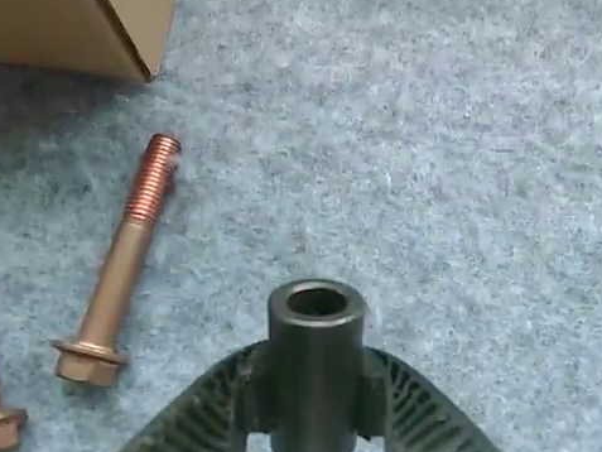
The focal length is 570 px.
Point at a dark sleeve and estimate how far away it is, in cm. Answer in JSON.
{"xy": [316, 330], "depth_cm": 10.2}
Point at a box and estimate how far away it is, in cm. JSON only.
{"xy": [82, 1], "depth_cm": 14.2}
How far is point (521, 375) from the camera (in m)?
0.171
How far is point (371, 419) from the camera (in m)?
0.111
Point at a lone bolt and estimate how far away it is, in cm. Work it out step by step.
Position in the image: (120, 268)
Edges: (76, 381), (177, 166)
Size in pixels = √((177 - 76)² + (381 - 166)²) = 238 px
Actual size ≈ 6.8 cm
Distance from the camera = focal length × actual size / size in pixels = 570 × 6.8 / 238 = 16.3 cm
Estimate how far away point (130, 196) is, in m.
0.169
